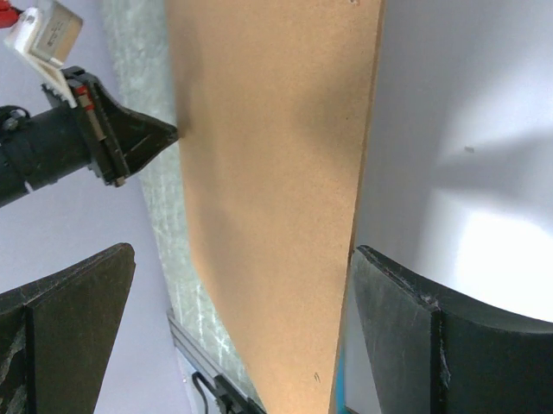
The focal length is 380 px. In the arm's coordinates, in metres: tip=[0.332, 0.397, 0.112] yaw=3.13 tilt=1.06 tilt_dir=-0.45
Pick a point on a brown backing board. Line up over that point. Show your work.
Brown backing board: pixel (296, 125)
Spot straight below the gripper: (330, 221)
Error right in the image ~ -0.033 m
Error up in the image ~ 0.036 m
Image right, in the arm's axes = (cos(yaw), sin(yaw)) = (cos(3.13), sin(3.13)) = (-1.000, 0.012)
Image up, in the arm's axes = (-sin(yaw), cos(yaw)) = (-0.012, -1.000)
Move = error right * image right + error up * image up = -0.033 * (-1.000, 0.012) + 0.036 * (-0.012, -1.000) = (0.033, -0.036) m
New position = tip + move = (0.332, 0.397) + (0.033, -0.036) = (0.365, 0.361) m
Length of the move = sqrt(0.033**2 + (-0.036)**2) = 0.049 m
Lined up before the move (within 0.02 m)? 0.049 >= 0.02, so no
